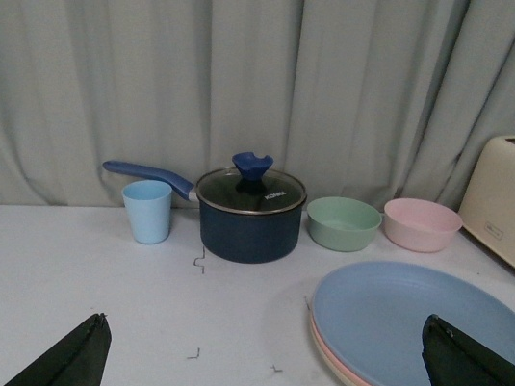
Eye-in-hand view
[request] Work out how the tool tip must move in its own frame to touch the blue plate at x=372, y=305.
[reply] 18.0 cm right / 24.9 cm down / 29.9 cm forward.
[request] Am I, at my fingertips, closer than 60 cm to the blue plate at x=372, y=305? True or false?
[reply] True.
